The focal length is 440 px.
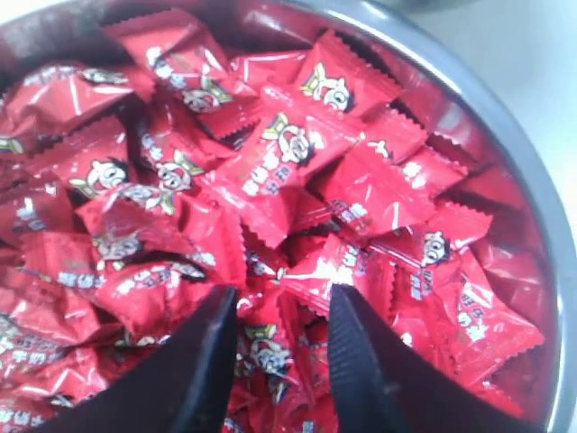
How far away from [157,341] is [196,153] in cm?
5.7

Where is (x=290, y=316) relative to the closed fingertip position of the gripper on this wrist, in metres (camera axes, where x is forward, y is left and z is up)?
(0.012, -0.002, -0.003)

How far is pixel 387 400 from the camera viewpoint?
66mm

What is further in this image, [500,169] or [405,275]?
[405,275]

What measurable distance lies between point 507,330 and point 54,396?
140 millimetres

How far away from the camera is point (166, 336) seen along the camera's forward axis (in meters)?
0.130

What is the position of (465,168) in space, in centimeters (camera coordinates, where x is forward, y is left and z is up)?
(14.2, -5.7, 0.9)

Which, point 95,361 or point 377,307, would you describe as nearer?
point 95,361

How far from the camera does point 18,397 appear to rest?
5.10 inches

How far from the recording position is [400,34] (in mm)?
118

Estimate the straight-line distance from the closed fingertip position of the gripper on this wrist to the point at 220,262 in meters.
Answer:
0.023

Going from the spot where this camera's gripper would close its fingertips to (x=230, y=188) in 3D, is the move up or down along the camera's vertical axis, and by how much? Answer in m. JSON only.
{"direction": "up", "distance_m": 0.035}

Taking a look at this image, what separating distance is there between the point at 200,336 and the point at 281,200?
0.046 m

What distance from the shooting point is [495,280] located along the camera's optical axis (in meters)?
0.158

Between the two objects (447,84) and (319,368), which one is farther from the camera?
(319,368)

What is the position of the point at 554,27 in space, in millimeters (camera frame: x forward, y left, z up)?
(160, -95, 60)

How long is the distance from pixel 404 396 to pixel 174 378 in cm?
3.7

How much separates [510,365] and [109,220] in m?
0.140

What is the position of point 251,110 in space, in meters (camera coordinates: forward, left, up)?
(0.124, 0.010, 0.024)

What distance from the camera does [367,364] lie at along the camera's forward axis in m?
0.079

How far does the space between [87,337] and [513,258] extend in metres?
0.134

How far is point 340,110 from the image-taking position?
12.7 centimetres

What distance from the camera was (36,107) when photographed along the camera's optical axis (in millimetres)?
115

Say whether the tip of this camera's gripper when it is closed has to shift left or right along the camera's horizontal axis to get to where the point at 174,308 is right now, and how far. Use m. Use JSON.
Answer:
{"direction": "left", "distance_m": 0.030}

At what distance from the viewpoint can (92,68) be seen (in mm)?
123
